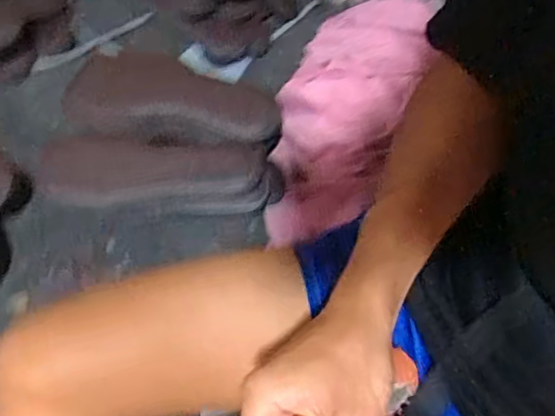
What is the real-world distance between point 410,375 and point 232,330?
13.0cm

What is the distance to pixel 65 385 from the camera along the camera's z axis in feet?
1.284

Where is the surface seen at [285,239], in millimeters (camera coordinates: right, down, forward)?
(8, 34, 626)

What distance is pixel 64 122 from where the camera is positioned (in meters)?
0.688

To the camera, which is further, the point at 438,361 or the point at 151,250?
the point at 151,250

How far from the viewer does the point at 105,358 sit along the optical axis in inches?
15.85

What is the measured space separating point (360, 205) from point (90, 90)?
34.4cm

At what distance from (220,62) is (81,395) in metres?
0.523

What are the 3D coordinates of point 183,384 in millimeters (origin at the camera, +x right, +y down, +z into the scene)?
(-67, 125, 417)

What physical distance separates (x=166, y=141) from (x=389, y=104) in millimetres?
255

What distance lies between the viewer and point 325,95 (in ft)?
2.248

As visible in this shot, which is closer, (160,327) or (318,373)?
(318,373)

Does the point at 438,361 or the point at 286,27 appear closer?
the point at 438,361

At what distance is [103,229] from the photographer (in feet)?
2.291

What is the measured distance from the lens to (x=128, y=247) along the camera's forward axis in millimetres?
699

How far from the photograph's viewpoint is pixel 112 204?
0.693 meters

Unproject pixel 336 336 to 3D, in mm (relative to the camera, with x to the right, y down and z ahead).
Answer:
(33, 70, 324)

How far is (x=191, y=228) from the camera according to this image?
0.687 meters

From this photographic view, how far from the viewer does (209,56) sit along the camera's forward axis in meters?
0.807

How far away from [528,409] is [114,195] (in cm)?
48.8

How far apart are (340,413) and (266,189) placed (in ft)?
1.326

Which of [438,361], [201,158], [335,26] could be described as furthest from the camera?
[335,26]

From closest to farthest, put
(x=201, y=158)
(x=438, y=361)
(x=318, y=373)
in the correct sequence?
(x=318, y=373) → (x=438, y=361) → (x=201, y=158)
